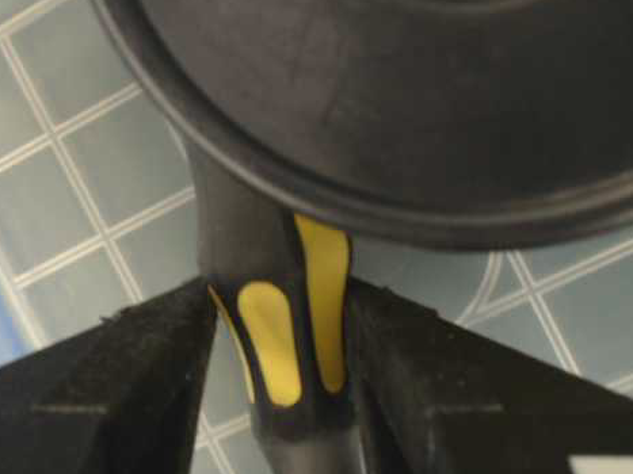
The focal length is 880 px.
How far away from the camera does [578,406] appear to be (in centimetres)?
8.9

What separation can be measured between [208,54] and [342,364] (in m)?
0.072

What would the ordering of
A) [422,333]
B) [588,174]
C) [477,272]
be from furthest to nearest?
[477,272] > [422,333] > [588,174]

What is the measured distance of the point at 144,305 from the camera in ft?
0.434

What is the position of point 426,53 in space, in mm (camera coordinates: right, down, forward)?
(11, -18, 87)

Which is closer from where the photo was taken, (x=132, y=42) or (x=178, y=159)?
(x=132, y=42)

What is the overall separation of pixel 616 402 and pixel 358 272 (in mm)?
87

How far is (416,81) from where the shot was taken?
0.087 meters

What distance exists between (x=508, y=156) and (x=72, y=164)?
115 millimetres

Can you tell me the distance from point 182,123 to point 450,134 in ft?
0.087

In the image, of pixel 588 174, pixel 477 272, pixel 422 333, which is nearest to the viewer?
pixel 588 174

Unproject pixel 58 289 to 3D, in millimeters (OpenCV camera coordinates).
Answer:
(-54, 11, 182)

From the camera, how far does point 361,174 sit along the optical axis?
8.7cm

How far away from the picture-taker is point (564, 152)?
0.278 feet

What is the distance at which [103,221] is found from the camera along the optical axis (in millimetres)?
179

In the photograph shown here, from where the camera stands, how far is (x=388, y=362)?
4.54 inches

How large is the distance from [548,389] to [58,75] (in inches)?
4.77

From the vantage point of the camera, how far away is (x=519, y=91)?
8.6cm

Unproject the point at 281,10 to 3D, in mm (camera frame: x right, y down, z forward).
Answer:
(-3, -22, 88)

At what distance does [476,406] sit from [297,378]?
0.187 feet

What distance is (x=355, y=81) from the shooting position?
0.286 feet

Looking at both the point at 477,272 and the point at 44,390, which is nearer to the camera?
the point at 44,390

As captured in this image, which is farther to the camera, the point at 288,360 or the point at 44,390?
the point at 288,360
